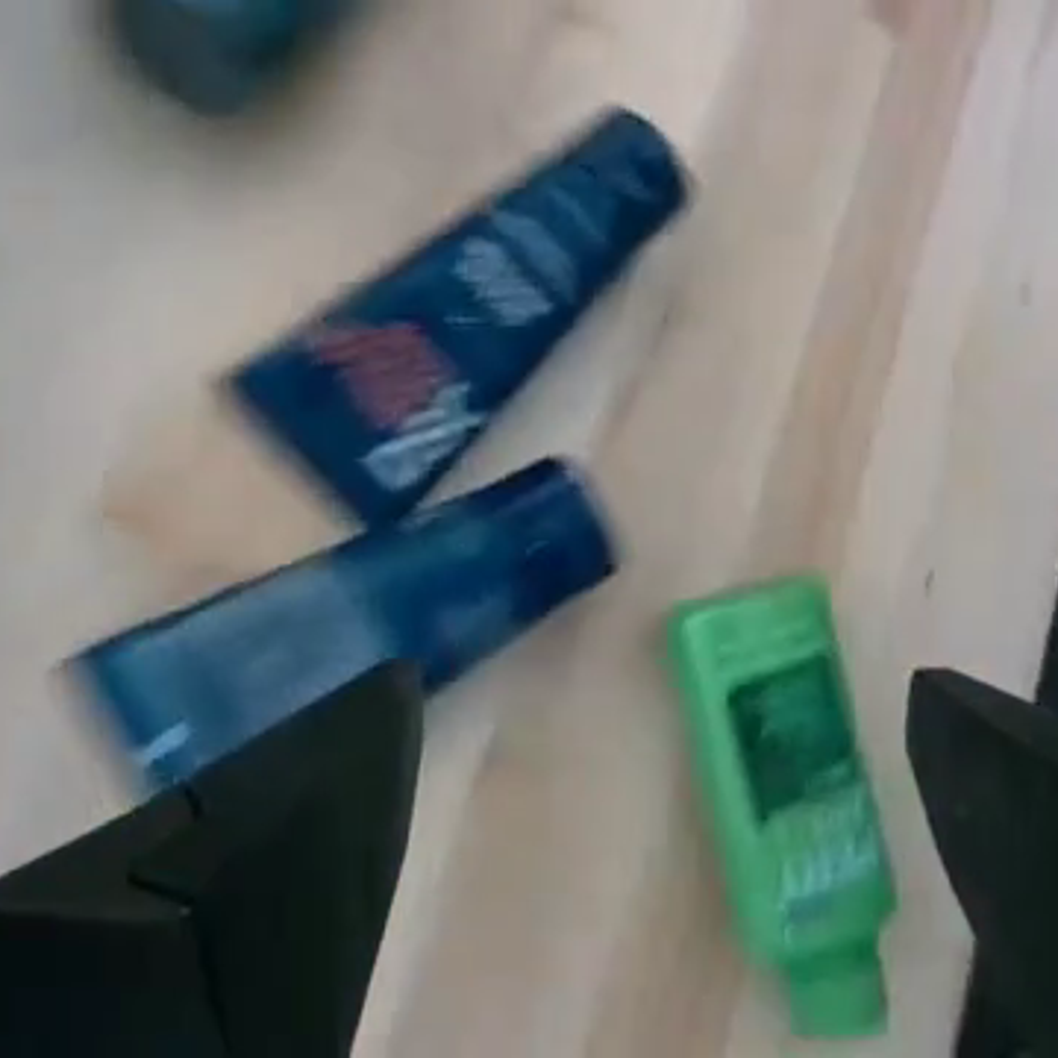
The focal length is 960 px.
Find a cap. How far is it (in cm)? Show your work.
Position in the image: (839, 983)
Opposite edges: (788, 1002), (884, 986)
Span in the image = √((884 − 788)² + (1002 − 986)²) = 97 px
Real span ≈ 2.1 cm
Distance from the camera = focal length × real span ÷ span in the image = 960 × 2.1 ÷ 97 = 20.8 cm
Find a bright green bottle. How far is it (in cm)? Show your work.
Position in the image: (786, 783)
Opposite edges: (716, 832), (871, 796)
Span in the image = √((871 − 716)² + (832 − 796)²) = 159 px
Real span ≈ 3.4 cm
Distance from the camera = focal length × real span ÷ span in the image = 960 × 3.4 ÷ 159 = 20.5 cm
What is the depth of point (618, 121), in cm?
20.4
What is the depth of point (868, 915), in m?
0.201
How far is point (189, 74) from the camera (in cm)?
16.8
